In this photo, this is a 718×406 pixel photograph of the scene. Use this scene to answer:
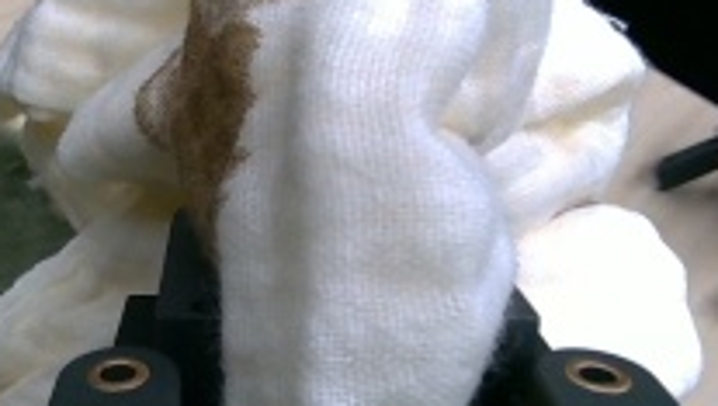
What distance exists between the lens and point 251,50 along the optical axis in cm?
7.2

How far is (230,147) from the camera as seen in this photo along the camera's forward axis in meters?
0.073

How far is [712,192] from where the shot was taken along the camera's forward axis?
52.4cm

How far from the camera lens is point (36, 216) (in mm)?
239

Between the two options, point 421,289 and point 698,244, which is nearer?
point 421,289

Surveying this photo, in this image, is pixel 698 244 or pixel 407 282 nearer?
pixel 407 282

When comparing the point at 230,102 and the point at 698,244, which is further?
the point at 698,244

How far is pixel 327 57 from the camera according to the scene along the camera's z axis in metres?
0.068

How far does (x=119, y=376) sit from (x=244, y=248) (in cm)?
1.8

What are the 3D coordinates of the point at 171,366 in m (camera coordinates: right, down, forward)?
(-0.018, 0.016, 0.072)

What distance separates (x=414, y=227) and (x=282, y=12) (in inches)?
0.94

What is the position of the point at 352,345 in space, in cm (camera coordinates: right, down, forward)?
(-0.1, 1.3, 6.9)

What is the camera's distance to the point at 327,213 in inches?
2.68

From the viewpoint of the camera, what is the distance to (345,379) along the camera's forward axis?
0.227ft

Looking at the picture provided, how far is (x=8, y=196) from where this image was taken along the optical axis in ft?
0.814

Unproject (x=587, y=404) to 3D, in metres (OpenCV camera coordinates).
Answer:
(0.020, 0.018, 0.071)

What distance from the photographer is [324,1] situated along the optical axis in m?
0.070

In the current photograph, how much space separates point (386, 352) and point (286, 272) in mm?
12

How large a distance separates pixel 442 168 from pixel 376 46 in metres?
0.012

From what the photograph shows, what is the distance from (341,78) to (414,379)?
2.8 cm

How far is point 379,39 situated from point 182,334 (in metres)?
0.036
